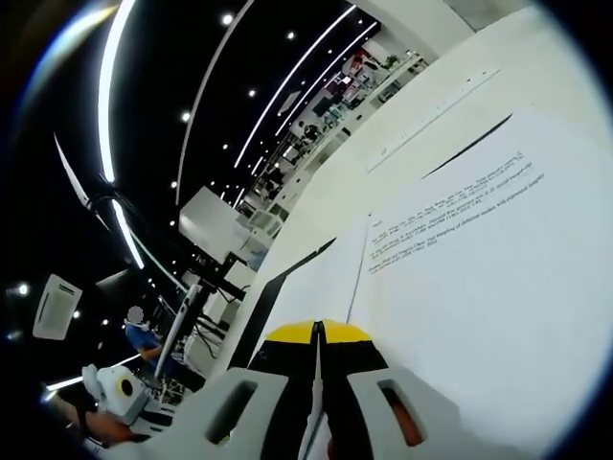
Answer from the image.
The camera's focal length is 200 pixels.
(1) Relative to the camera, is the spot at pixel 371,173 nearer than the printed page at pixel 480,287?
1. No
2. Yes
Solution: 1.
(2) Report the depth value at the spot at pixel 240,366.
1. 262 mm
2. 72 mm
3. 38 mm
4. 137 mm
Solution: 1.
(3) As seen in the photo, which lies farther from the camera: the spot at pixel 385,75 or the spot at pixel 457,180?
1. the spot at pixel 457,180
2. the spot at pixel 385,75
Solution: 2.
(4) I want to know how far the spot at pixel 385,130 is from the camera.
1. 437 mm
2. 91 mm
3. 200 mm
Solution: 1.
(5) Which object has the greater depth, the spot at pixel 370,147 or the spot at pixel 339,333?
1. the spot at pixel 339,333
2. the spot at pixel 370,147
Solution: 2.
(6) Not the pixel distance, the real one: how far is the spot at pixel 371,173 from the printed page at pixel 480,287?
1. 144 mm
2. 294 mm
3. 600 mm
Solution: 2.
